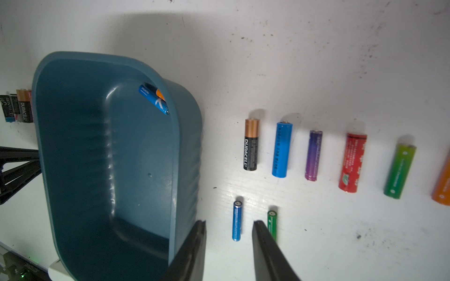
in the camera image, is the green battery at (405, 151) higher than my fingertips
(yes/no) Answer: yes
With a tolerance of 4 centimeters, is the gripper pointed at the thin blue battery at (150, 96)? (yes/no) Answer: no
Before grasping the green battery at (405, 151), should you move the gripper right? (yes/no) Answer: yes
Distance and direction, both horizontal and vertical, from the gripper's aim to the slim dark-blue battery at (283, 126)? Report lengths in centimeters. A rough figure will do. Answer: right by 5 centimeters, up by 4 centimeters
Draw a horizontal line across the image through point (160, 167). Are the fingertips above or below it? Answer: below
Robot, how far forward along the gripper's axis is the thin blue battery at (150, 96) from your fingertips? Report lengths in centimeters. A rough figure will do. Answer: approx. 11 centimeters
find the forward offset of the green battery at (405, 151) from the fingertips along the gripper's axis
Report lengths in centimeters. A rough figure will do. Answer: approx. 5 centimeters
